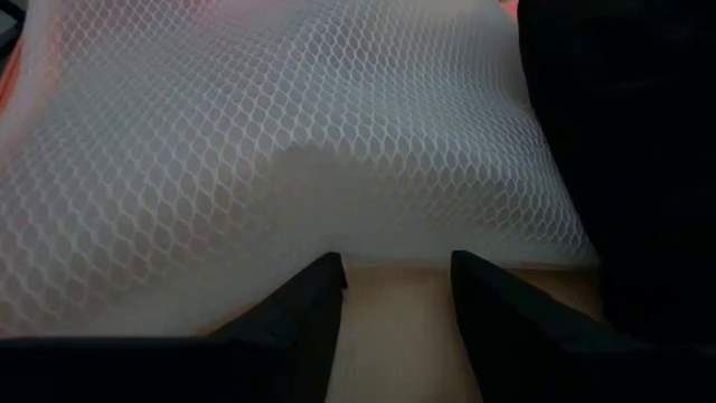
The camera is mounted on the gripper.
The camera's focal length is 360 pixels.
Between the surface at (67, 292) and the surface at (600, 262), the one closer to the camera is the surface at (67, 292).
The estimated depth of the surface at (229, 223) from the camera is 9.1 cm.
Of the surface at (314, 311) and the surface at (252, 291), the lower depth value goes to the surface at (314, 311).
